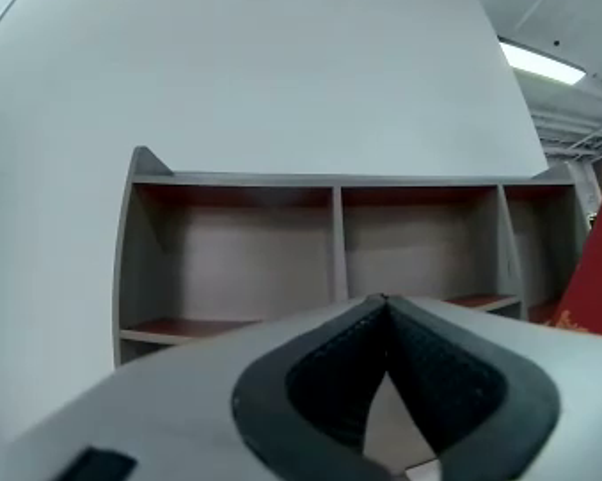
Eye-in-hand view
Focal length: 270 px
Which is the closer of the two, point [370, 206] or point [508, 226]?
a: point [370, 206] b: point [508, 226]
b
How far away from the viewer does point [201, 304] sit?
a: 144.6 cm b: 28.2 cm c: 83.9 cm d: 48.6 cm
d
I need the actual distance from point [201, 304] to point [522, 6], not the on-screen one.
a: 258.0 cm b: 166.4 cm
a
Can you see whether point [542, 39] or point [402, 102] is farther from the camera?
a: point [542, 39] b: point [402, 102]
a
